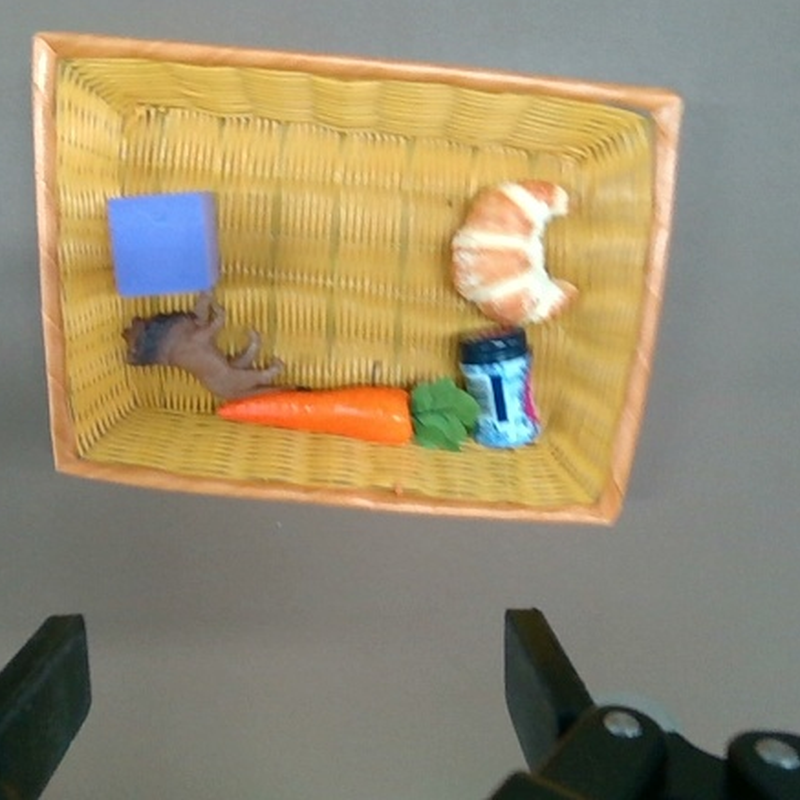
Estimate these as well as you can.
Estimate how far the yellow wicker basket near <343, 64> sits to the left or right of the gripper tips. Use cm.
Answer:
1.1 centimetres right
How far into the scene is the yellow wicker basket near <343, 64>, counting from the camera?
A) 41.7 centimetres B) 72.2 centimetres C) 125.0 centimetres
Answer:
A
